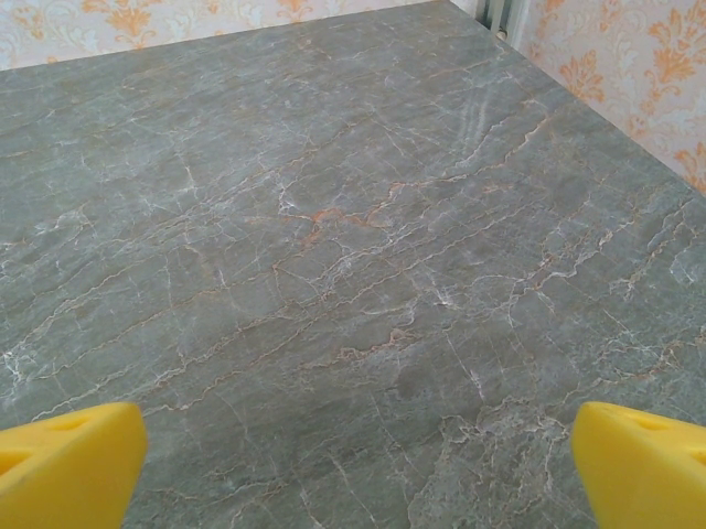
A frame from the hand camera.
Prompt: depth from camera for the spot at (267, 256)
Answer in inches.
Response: About 9 in.

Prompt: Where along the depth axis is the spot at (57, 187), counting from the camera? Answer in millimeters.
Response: Somewhere near 255 mm.

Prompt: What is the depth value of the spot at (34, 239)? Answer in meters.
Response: The camera is 0.23 m from the spot at (34, 239).

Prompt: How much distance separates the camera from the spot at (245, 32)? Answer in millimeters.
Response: Around 390 mm.

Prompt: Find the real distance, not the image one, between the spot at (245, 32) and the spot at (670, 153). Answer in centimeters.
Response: My estimate is 36 cm.

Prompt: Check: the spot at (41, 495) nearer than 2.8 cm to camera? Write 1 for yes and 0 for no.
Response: 0

